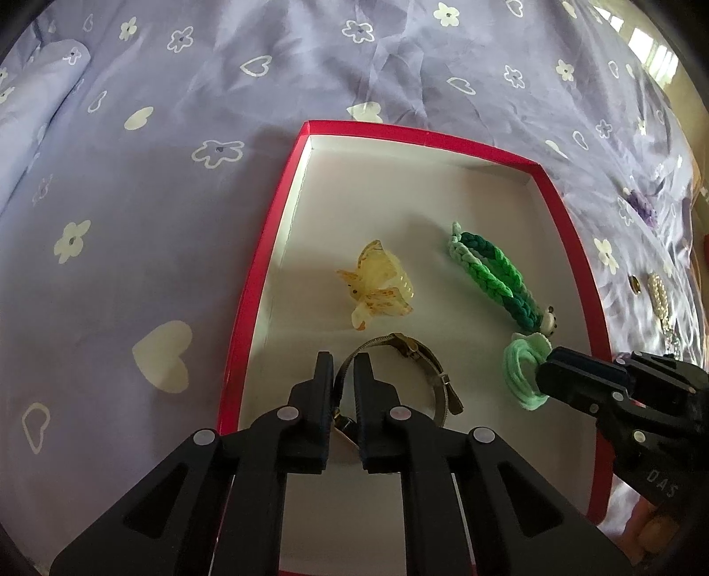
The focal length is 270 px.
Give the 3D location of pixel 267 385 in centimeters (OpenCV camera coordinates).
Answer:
(-3.5, 4.4, 11.9)

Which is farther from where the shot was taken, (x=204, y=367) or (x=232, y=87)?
(x=232, y=87)

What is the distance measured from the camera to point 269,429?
0.07 m

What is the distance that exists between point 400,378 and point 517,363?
5.9cm

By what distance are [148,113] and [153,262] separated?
203mm

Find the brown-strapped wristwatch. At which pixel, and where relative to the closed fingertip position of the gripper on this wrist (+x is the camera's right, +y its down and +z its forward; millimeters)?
(426, 359), offset (41, -2, -6)

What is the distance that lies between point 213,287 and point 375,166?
14.2 cm

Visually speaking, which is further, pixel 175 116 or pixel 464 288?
pixel 175 116

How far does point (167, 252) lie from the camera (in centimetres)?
13.9

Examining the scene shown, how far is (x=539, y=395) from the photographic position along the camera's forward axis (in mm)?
104

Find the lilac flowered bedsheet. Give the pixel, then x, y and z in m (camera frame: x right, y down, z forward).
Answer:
(155, 186), at (-0.138, -0.078, 0.157)

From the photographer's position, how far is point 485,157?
7.38 inches

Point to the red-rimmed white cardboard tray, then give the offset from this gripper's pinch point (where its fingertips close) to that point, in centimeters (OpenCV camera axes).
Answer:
(572,231), offset (17.2, -8.0, 1.5)

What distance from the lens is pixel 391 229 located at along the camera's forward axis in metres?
0.17

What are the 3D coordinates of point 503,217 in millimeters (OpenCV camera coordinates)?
(123, -56, 176)

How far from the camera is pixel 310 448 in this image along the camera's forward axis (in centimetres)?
6.9

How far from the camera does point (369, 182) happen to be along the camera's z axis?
183 mm

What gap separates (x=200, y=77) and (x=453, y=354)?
1.198 feet

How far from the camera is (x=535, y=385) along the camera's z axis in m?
0.11

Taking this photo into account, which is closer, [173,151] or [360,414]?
[360,414]
